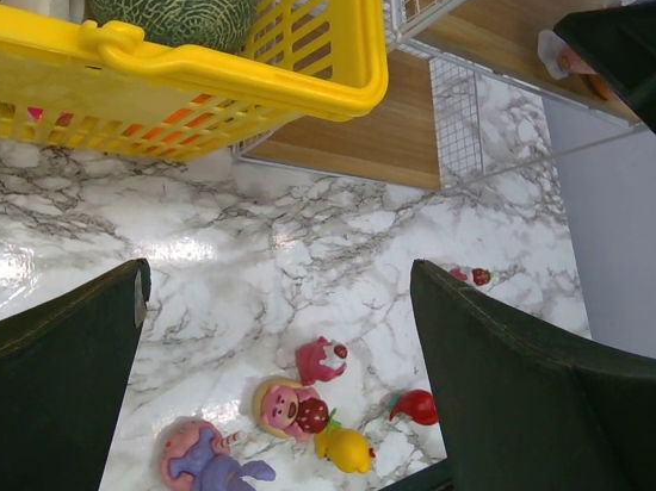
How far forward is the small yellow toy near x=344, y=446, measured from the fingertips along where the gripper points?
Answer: 2.8 centimeters
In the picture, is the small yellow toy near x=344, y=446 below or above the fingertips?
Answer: below
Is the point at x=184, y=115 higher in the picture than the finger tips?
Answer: yes
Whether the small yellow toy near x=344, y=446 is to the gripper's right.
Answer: yes
